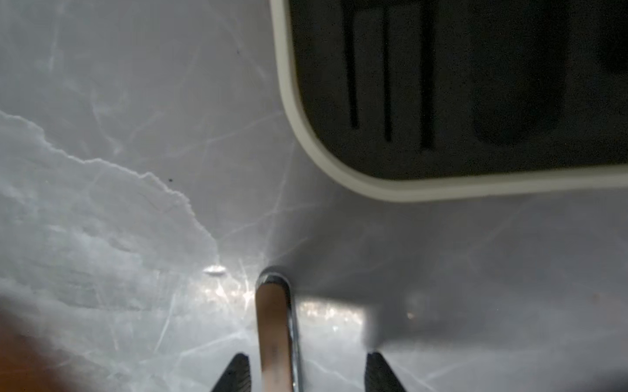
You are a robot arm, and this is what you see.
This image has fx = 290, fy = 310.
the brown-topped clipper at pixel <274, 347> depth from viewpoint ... 99 mm
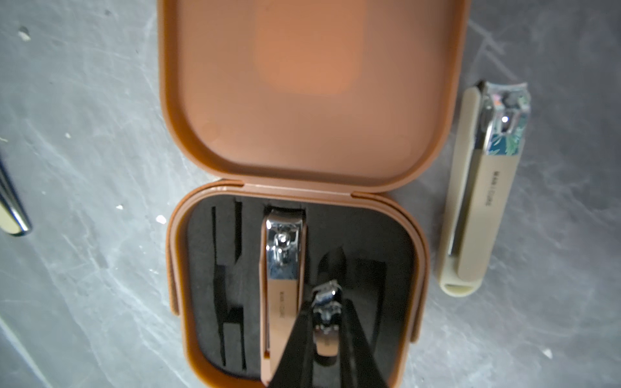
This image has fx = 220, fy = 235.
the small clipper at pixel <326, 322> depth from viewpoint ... 88 mm
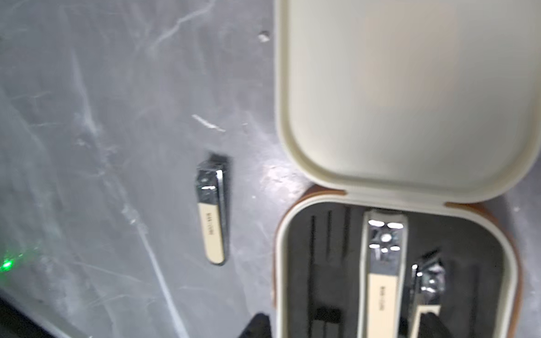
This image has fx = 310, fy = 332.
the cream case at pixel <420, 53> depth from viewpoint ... 123 mm
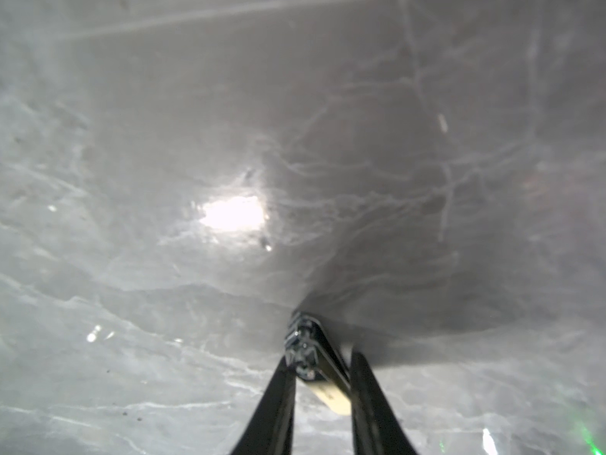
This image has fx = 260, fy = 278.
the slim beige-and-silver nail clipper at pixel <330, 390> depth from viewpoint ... 96 mm
